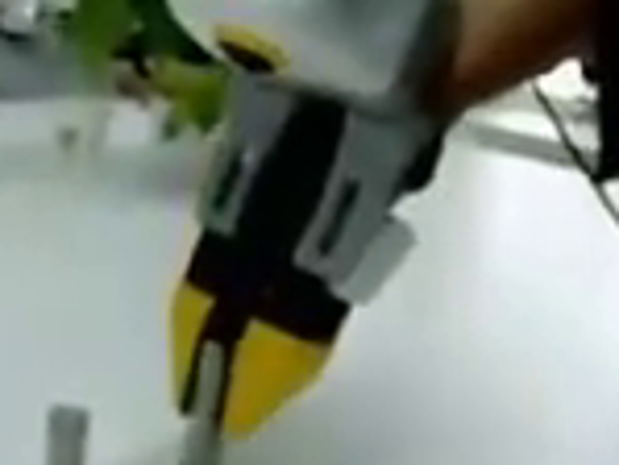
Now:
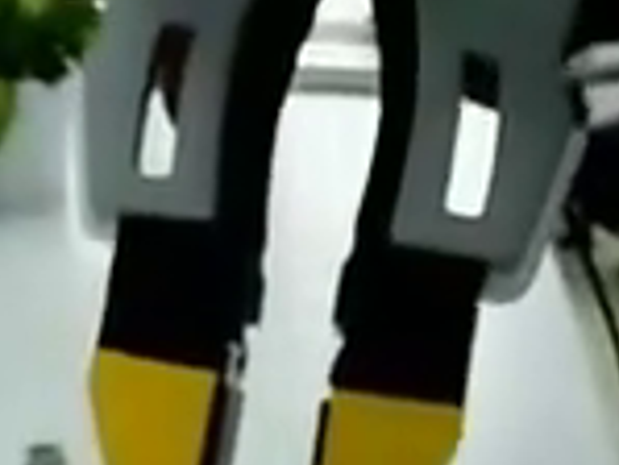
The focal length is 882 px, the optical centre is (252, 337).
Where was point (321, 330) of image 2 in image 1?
[485, 339]
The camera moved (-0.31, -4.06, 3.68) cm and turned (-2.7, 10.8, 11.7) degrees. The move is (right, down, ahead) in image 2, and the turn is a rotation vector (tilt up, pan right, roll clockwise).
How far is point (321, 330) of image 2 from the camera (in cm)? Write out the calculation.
In image 1: (485, 339)
Lens distortion: small
With the camera's turn undone = (485, 339) rotated by (2.7, -10.8, -11.7) degrees = (307, 269)
Parallax in y = 269 - 330 = -61 px
Pixels from centre = 269 - 337 = -68 px
Depth = (focal length * move down - pixels from centre * move ahead) / parallax = (882 * (-4.06) - (-68) * 3.68) / (-61) = (-3580.92 - (-250.24)) / (-61) = -3330.68 / (-61) = 54.6 cm
